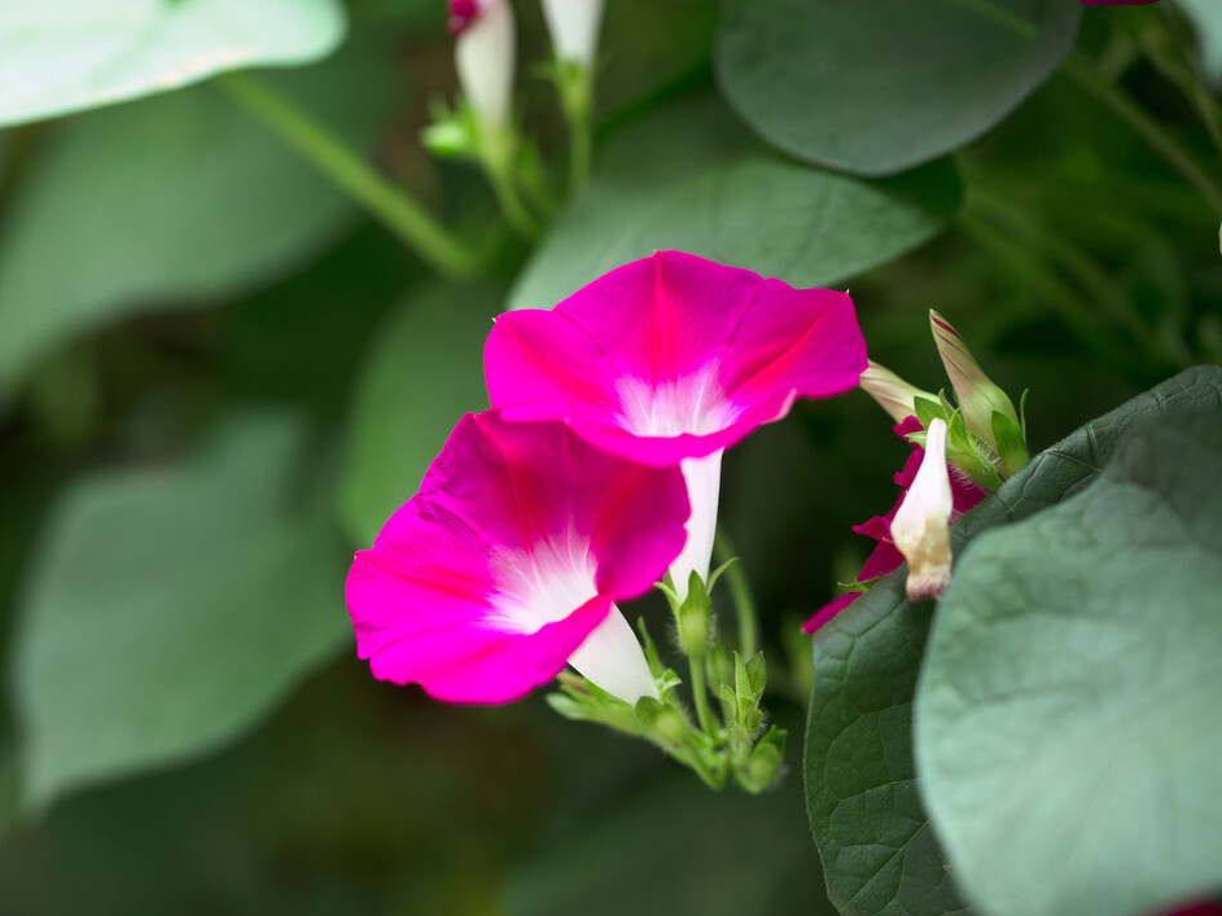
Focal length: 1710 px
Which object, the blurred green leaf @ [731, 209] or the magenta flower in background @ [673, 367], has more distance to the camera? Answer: Of the blurred green leaf @ [731, 209] and the magenta flower in background @ [673, 367], the one farther from the camera is the blurred green leaf.
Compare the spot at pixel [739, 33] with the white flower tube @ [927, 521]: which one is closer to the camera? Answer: Of the white flower tube @ [927, 521] and the spot at pixel [739, 33], the one nearer the lens is the white flower tube @ [927, 521].
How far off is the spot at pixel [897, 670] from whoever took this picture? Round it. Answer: Seen from the camera, the spot at pixel [897, 670] lies at a depth of 26 centimeters.
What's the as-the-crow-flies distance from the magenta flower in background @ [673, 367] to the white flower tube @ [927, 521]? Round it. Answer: The magenta flower in background @ [673, 367] and the white flower tube @ [927, 521] sit about 5 centimeters from each other.
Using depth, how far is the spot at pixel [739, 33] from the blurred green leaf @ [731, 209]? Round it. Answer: The straight-line distance between the spot at pixel [739, 33] and the blurred green leaf @ [731, 209] is 4 centimeters.
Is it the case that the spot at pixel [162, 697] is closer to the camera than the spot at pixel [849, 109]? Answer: No.
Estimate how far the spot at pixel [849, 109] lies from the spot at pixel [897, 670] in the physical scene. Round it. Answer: The spot at pixel [897, 670] and the spot at pixel [849, 109] sit about 12 centimeters from each other.
